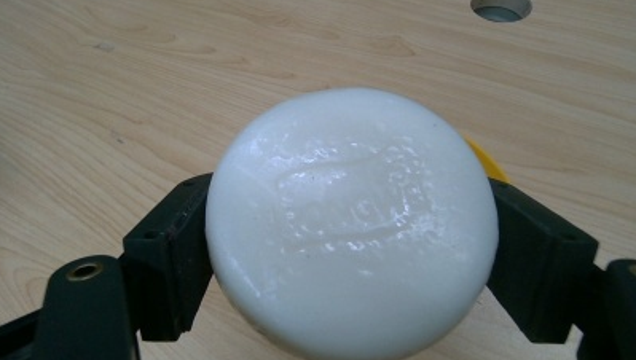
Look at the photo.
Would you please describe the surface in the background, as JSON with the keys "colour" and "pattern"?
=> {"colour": "light brown", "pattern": "wood grain"}
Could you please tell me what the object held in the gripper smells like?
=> I'm sorry, but a photo can't show what it smells like.
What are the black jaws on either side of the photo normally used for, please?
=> Gripping and holding objects.
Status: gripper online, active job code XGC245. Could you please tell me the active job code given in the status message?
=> The active job code is XGC245.
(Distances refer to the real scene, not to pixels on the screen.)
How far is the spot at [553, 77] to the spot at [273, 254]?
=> 279 mm
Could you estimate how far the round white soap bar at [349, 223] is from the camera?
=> 71 mm
